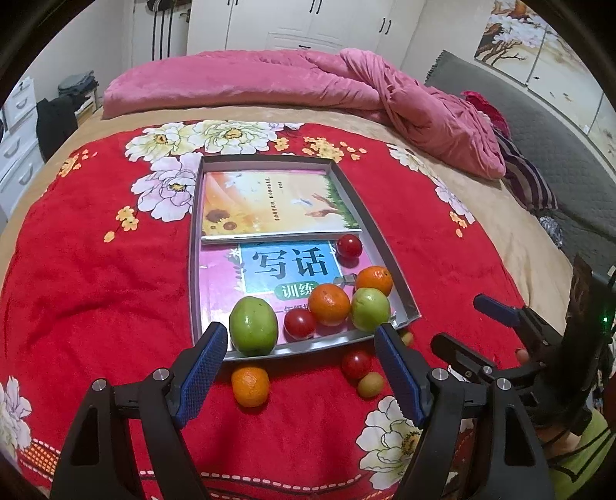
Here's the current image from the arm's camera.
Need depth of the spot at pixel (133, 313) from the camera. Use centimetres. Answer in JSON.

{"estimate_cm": 19.6}

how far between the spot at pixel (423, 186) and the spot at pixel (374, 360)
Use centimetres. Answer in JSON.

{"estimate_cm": 38.6}

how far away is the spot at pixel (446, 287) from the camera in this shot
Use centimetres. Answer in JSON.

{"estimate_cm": 30.5}

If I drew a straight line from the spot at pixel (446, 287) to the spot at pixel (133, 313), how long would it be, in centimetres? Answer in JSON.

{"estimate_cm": 40.2}

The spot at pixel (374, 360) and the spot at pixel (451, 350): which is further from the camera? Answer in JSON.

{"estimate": "spot at pixel (374, 360)"}

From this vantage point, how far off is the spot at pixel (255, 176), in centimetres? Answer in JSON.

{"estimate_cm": 34.4}

